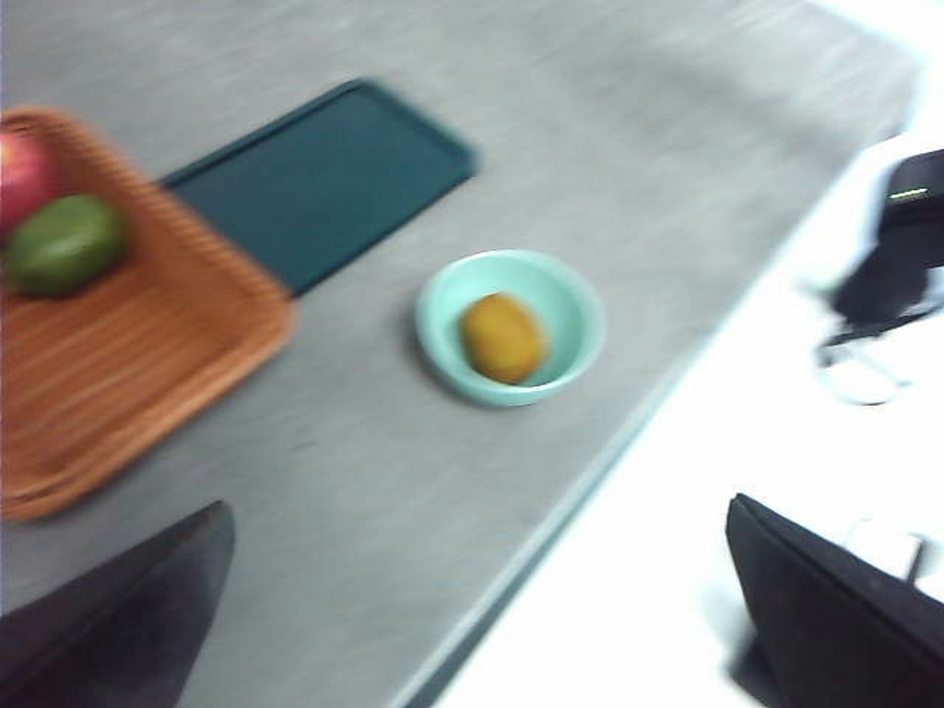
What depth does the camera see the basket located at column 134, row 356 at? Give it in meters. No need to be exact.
About 0.45 m from the camera.
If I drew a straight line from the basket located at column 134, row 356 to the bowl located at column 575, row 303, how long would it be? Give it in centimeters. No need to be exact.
About 31 cm.
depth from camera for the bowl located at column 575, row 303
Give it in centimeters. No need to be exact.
The bowl located at column 575, row 303 sits about 49 cm away.
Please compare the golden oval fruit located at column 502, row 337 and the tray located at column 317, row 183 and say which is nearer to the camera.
Looks like the golden oval fruit.
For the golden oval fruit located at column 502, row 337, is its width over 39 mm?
yes
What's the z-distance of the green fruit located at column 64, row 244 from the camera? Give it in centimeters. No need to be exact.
Somewhere near 43 cm.
